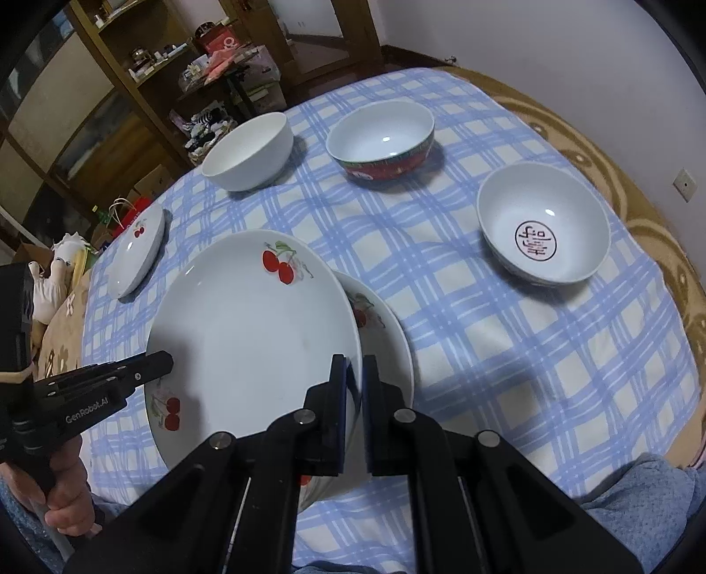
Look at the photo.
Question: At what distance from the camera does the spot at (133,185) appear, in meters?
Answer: 1.082 m

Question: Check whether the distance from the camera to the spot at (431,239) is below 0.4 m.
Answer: yes

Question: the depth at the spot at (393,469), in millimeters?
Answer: 67 mm

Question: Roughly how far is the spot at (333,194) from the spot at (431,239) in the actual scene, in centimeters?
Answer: 11.7 cm

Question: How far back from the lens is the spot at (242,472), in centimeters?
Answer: 6.5 cm

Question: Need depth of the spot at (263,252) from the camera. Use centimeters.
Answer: 17.0 cm

